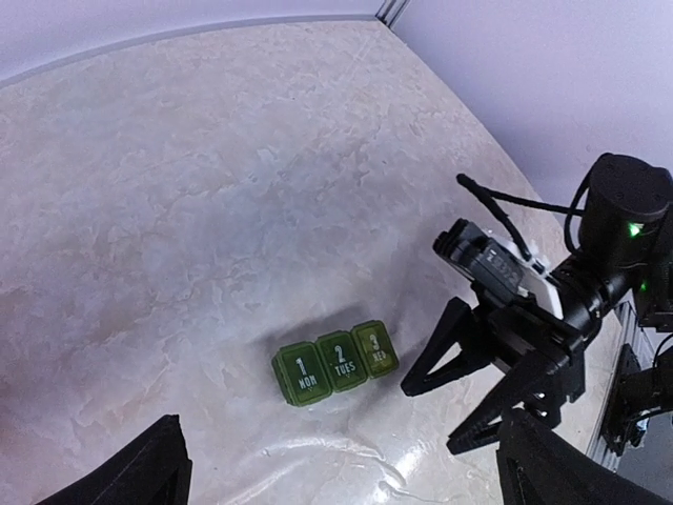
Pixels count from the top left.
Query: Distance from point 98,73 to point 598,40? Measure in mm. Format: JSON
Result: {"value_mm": 685}
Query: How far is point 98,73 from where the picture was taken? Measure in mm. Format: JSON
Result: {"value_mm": 289}
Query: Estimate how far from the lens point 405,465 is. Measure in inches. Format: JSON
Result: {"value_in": 10.1}
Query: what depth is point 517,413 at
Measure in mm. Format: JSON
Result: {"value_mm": 85}
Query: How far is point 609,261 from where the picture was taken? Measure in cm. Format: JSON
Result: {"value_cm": 20.6}
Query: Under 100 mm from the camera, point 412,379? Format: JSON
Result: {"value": false}
